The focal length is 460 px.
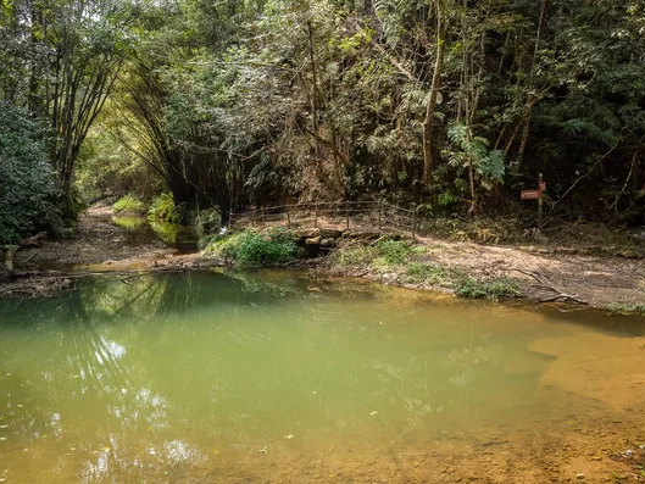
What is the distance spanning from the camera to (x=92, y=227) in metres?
23.2

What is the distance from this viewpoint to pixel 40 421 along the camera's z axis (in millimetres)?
5388

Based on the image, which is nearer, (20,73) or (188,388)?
(188,388)

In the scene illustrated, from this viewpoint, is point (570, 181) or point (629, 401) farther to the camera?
point (570, 181)

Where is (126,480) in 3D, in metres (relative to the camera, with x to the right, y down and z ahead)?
(-1.80, 2.19, 4.30)

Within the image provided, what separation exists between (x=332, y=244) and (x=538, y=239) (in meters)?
6.00

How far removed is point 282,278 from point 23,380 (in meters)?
7.07

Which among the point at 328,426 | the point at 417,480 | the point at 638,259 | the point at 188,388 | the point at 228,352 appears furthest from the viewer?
the point at 638,259

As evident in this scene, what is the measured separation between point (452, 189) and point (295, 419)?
11097 millimetres

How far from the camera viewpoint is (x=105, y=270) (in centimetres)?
1388

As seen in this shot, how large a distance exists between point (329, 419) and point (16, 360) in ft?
17.2

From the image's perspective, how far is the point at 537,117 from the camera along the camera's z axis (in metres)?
14.2

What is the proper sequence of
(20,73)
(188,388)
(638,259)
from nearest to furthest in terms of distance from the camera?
(188,388)
(638,259)
(20,73)

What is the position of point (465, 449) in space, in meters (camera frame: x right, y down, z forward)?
(1.41, 2.05, 4.57)

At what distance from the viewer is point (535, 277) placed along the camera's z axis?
1030 centimetres

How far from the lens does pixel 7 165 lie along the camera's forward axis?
11.9 metres

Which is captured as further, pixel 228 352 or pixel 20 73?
pixel 20 73

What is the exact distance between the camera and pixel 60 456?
15.3 ft

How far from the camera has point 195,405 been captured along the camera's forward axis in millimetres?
5804

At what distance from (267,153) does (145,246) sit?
6.23 meters

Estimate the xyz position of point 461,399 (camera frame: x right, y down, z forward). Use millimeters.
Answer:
(1726, 1950, 5724)

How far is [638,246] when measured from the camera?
39.9ft

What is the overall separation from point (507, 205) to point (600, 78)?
4.26m
